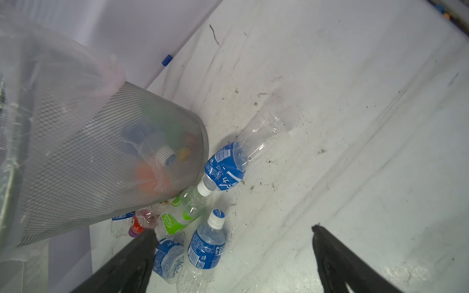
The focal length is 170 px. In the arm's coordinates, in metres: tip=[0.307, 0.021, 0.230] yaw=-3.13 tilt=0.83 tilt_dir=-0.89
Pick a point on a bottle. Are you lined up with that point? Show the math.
Bottle: at (207, 242)
Going straight down, the gripper lands at: (302, 191)
Offset right in the image ≈ -0.158 m
Offset up in the image ≈ -0.089 m
Image right, in the arm's axes = (cos(yaw), sin(yaw)) = (cos(-3.13), sin(-3.13)) = (-1.000, -0.012)
Image up, in the arm's axes = (-sin(yaw), cos(yaw)) = (0.012, -1.000)
Move = offset right * image right + offset up * image up = -0.158 * (-1.000, -0.012) + (-0.089) * (0.012, -1.000) = (0.157, 0.091) m
Goal = tip + move = (0.307, 0.021) + (0.157, 0.091) = (0.464, 0.112) m
Distance to move = sqrt(0.157^2 + 0.091^2) = 0.181 m
Lined up (within 0.02 m)? 0.181 >= 0.02, so no
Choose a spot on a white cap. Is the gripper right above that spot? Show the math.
White cap: at (215, 221)
Going straight down, the gripper lands at: (302, 191)
Offset right in the image ≈ -0.149 m
Offset up in the image ≈ -0.056 m
Image right, in the arm's axes = (cos(yaw), sin(yaw)) = (cos(-3.13), sin(-3.13)) = (-1.000, -0.012)
Image up, in the arm's axes = (-sin(yaw), cos(yaw)) = (0.012, -1.000)
Move = offset right * image right + offset up * image up = -0.149 * (-1.000, -0.012) + (-0.056) * (0.012, -1.000) = (0.148, 0.058) m
Goal = tip + move = (0.307, 0.021) + (0.148, 0.058) = (0.455, 0.079) m
Distance to move = sqrt(0.148^2 + 0.058^2) = 0.159 m
Lined up (within 0.02 m)? 0.159 >= 0.02, so no
